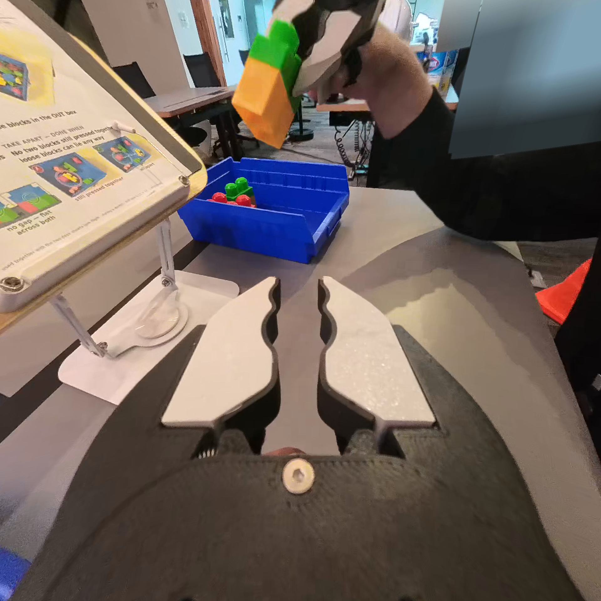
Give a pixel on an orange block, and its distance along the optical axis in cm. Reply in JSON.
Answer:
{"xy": [263, 97], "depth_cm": 21.6}

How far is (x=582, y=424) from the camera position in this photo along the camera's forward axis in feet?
0.819

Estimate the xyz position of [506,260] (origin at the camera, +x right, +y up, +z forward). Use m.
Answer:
(0.349, 0.068, 0.427)

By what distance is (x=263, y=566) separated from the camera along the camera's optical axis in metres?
0.039

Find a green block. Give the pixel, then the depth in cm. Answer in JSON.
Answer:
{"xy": [241, 187], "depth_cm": 54.4}

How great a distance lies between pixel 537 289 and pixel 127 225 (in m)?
1.941

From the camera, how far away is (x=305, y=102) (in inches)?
183.06

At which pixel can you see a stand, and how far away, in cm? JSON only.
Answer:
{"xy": [81, 162], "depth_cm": 24.8}

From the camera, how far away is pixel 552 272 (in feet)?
4.989

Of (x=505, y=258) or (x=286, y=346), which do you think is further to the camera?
(x=505, y=258)

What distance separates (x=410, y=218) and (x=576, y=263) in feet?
5.860

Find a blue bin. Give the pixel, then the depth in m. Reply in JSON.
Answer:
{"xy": [260, 234], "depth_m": 0.441}

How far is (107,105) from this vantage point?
0.944 ft

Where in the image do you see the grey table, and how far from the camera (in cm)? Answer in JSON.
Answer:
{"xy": [423, 260], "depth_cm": 44.2}

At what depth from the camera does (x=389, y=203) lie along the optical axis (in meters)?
0.595

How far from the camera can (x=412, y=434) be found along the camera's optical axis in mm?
60

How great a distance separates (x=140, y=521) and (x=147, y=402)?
29 millimetres

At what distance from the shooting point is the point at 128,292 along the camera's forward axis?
0.434 meters

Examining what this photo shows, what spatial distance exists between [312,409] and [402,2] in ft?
5.644

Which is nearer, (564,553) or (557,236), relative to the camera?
(564,553)

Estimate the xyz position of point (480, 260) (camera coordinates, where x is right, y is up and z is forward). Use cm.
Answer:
(30.7, 6.8, 43.0)

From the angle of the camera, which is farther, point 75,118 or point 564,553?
point 75,118
